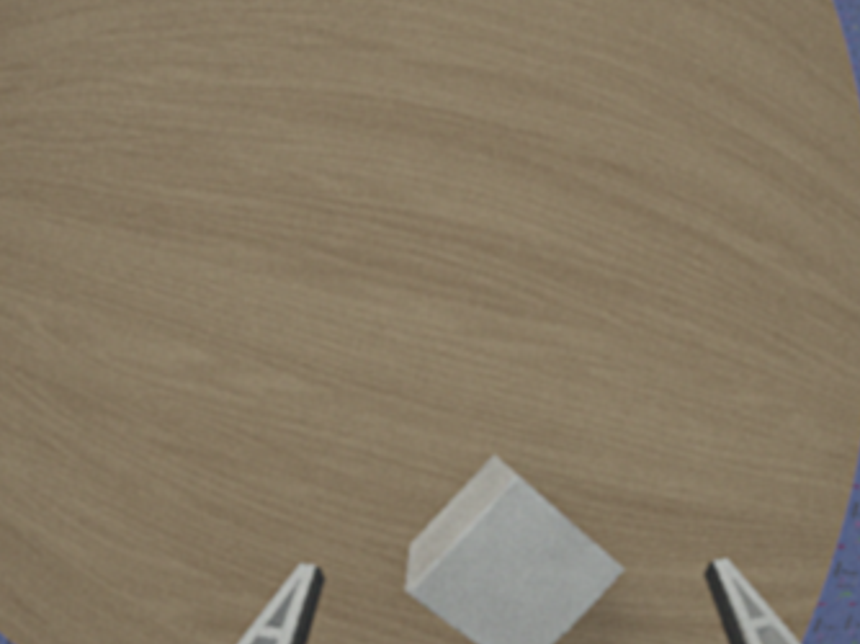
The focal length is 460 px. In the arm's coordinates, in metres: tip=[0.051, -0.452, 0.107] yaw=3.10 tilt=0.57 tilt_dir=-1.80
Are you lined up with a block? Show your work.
Block: pixel (508, 568)
Going straight down, the gripper lands at: (503, 547)
Error right in the image ≈ 0.002 m
Error up in the image ≈ -0.007 m
Image right, in the arm's axes = (cos(yaw), sin(yaw)) = (cos(3.10), sin(3.10)) = (-0.999, 0.042)
Image up, in the arm's axes = (-sin(yaw), cos(yaw)) = (-0.042, -0.999)
Move = error right * image right + error up * image up = 0.002 * (-0.999, 0.042) + (-0.007) * (-0.042, -0.999) = (-0.002, 0.007) m
New position = tip + move = (0.051, -0.452) + (-0.002, 0.007) = (0.049, -0.445) m
Length of the move = sqrt((-0.002)^2 + 0.007^2) = 0.007 m
Lined up (within 0.02 m)? 0.007 < 0.02, so yes
